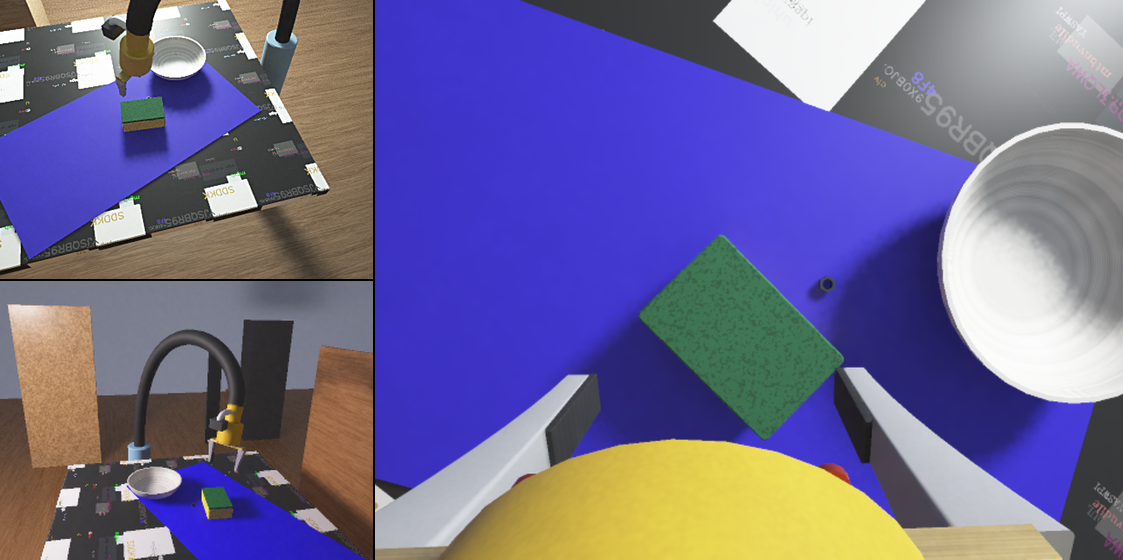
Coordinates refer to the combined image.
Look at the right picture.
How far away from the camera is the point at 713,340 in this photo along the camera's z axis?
0.207 metres

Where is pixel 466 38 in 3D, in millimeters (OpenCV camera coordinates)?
(-177, -152, 236)

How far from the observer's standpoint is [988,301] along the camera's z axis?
0.253 metres

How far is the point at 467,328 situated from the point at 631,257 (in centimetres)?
11.0

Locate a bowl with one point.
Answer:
(1042, 262)

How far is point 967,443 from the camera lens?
25.5 centimetres

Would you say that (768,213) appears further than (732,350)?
Yes

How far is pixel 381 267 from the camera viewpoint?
231mm

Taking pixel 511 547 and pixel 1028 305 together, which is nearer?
pixel 511 547

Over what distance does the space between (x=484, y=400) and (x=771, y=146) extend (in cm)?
24.3

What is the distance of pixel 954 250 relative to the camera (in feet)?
0.804

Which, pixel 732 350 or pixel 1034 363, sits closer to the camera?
pixel 732 350

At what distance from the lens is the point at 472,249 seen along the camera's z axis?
23.5 centimetres

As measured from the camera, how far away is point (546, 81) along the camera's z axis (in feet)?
0.783

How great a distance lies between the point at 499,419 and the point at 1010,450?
0.336 meters

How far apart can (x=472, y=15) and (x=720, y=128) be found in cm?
16.9

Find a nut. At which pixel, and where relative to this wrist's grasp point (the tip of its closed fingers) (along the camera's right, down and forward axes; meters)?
(832, 284), offset (0.064, -0.029, 0.135)

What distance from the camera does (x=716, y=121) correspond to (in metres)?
0.246

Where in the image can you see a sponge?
(741, 337)

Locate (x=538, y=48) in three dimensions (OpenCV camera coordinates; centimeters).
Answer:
(-13.4, -14.7, 23.8)
